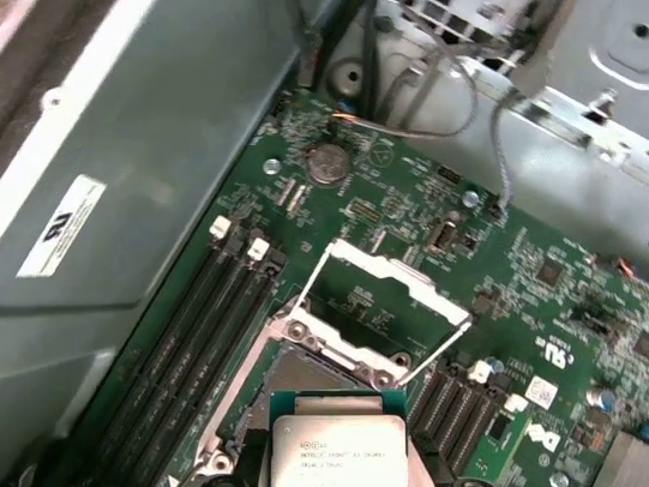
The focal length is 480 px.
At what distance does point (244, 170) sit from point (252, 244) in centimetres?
4.3

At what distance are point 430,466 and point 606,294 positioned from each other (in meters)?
0.167

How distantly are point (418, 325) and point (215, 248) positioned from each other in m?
0.105

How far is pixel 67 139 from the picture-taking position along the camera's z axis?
0.285 ft

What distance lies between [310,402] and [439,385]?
0.323ft

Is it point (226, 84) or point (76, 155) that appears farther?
point (226, 84)

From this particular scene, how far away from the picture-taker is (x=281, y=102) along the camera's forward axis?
235 mm

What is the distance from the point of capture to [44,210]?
0.366ft

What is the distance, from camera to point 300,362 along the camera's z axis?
22.5 cm

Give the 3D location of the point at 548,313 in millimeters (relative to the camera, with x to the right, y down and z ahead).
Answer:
(111, 35, 237)

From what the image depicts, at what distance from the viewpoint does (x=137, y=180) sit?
150mm

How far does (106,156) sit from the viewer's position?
125 mm

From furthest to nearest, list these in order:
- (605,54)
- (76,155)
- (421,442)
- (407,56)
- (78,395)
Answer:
(407,56) > (78,395) > (605,54) > (421,442) > (76,155)

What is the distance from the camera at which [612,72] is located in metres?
0.165

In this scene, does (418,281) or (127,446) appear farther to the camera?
(127,446)

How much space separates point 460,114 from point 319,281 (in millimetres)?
122

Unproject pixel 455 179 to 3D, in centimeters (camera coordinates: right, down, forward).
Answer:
(6.4, -3.2, 23.7)

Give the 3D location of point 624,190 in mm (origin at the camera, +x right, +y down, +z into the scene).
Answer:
(163, -29, 262)

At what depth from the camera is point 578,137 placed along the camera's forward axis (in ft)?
0.871

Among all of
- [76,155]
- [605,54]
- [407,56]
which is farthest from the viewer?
[407,56]

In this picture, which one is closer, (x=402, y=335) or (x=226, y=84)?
(x=226, y=84)

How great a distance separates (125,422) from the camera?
22.0 cm

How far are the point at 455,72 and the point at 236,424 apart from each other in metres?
0.215
